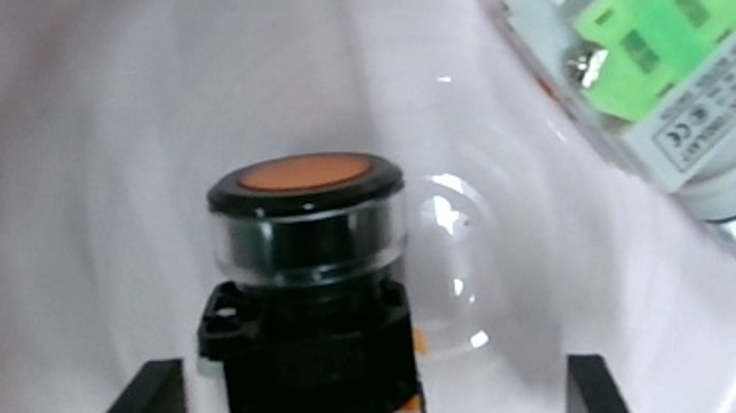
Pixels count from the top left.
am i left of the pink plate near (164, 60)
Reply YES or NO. NO.
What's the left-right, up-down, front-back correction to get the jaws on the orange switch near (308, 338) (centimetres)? 0.9 left, 2.4 up, 3.3 back
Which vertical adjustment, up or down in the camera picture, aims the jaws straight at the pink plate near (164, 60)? up
